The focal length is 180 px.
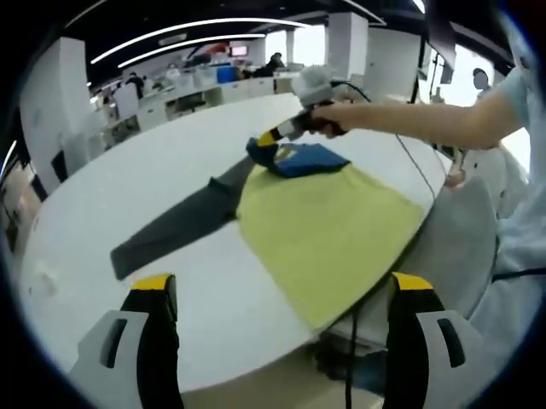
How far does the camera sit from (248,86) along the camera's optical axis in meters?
2.130

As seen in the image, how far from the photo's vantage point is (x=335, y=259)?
0.910ft

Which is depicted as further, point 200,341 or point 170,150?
point 170,150

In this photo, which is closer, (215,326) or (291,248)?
(215,326)

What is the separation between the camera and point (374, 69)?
342.9cm

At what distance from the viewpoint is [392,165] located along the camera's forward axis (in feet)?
1.610

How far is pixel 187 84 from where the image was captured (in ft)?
5.699

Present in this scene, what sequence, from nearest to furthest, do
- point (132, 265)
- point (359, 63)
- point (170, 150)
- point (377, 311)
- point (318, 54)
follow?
1. point (377, 311)
2. point (132, 265)
3. point (170, 150)
4. point (359, 63)
5. point (318, 54)

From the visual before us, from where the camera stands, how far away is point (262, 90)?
2273 mm

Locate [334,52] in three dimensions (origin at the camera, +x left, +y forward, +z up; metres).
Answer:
(-1.339, 3.180, 3.632)

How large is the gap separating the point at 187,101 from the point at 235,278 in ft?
11.172

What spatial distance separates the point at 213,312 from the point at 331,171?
0.408 metres

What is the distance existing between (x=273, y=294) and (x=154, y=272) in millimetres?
215

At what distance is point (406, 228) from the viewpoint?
31.5 cm

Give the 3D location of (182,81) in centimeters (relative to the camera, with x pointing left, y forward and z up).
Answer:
(122.8, 166.9, 150.0)

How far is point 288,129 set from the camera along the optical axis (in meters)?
0.309

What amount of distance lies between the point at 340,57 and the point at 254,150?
456.6 cm
